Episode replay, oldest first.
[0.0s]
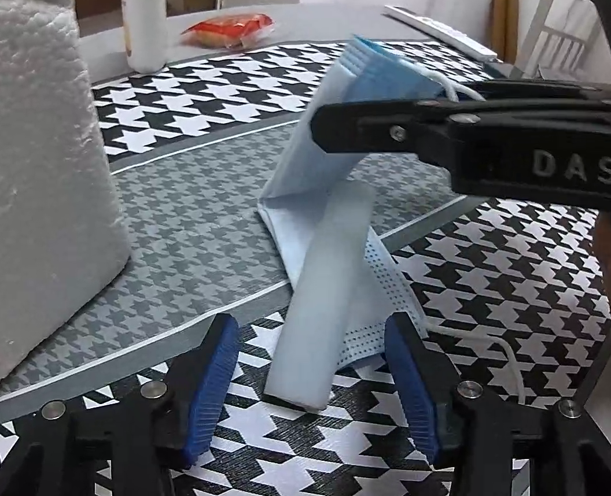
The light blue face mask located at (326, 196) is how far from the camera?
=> Its depth is about 6.5 inches.
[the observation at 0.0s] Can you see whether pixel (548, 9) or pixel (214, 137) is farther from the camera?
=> Pixel (548, 9) is further.
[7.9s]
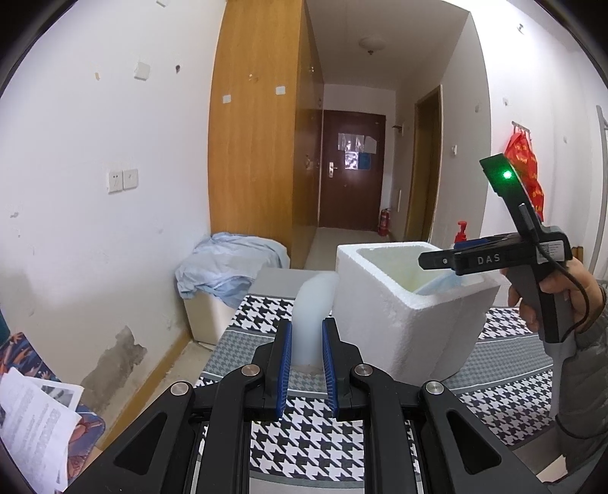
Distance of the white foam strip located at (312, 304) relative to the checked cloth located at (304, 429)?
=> I'd say 7.8 inches.
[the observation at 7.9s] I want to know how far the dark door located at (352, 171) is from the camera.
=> That's 143.4 inches.
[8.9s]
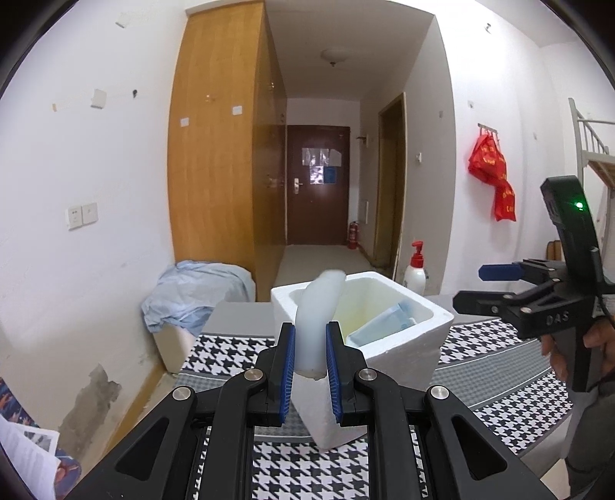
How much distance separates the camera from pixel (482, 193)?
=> Roughly 48.9 inches from the viewpoint.
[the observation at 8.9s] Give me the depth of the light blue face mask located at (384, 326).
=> Approximately 12.1 inches.
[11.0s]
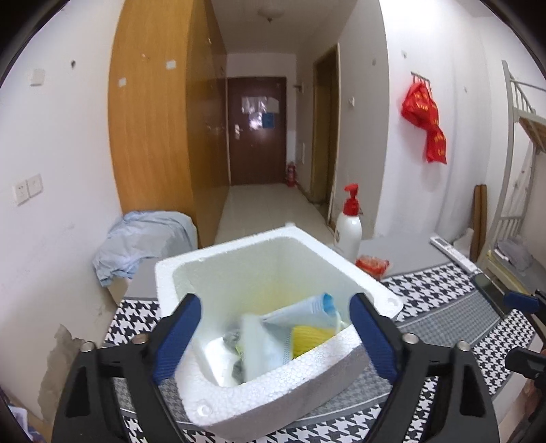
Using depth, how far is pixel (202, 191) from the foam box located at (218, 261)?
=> Roughly 58.5 inches.
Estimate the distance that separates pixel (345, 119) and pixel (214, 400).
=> Just about 81.8 inches.
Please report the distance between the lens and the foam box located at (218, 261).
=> Roughly 8.7 inches.
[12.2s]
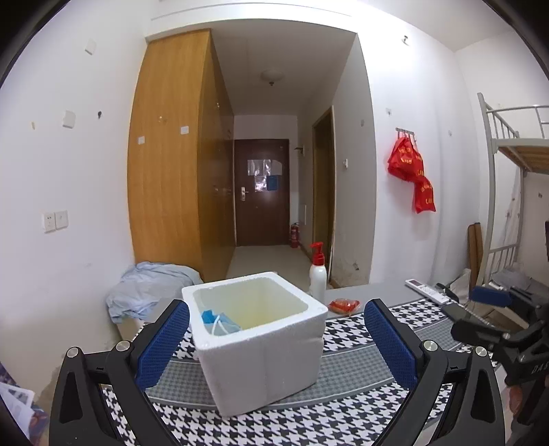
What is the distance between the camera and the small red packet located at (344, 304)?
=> The camera is 20.9 inches from the small red packet located at (344, 304).
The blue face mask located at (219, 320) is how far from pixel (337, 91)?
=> ~93.1 inches
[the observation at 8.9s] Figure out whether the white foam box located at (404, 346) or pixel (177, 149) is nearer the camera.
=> It's the white foam box located at (404, 346).
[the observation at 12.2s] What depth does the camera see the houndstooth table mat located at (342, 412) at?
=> About 9.2 inches from the camera.
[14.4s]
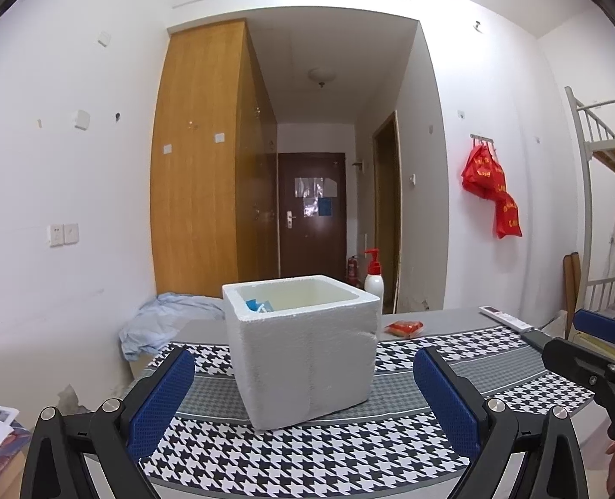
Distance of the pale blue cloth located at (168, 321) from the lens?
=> Its depth is about 48.0 inches.
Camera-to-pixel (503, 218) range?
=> Depth: 53.1 inches.
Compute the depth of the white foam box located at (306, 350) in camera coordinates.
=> 11.2 inches.
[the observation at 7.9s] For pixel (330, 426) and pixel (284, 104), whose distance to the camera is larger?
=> It would be pixel (284, 104).
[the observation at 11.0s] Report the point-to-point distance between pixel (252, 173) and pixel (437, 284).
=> Best guess: 145.4 inches.
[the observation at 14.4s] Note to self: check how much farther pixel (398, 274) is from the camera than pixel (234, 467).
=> That's about 82.3 inches.
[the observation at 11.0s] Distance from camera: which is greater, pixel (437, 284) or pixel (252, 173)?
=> pixel (252, 173)
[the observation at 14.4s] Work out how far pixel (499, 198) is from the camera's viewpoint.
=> 52.3 inches.
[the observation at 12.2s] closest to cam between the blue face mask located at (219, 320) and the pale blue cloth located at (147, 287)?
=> the blue face mask
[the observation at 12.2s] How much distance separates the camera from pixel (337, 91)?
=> Maybe 69.7 inches.
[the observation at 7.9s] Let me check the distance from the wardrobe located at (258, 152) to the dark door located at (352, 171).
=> They're about 105.6 inches apart.
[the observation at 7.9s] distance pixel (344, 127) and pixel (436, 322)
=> It's about 155.6 inches.
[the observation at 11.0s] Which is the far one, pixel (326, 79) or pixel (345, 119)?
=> pixel (326, 79)
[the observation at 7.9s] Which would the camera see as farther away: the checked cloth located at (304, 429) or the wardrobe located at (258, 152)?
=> Farther: the wardrobe
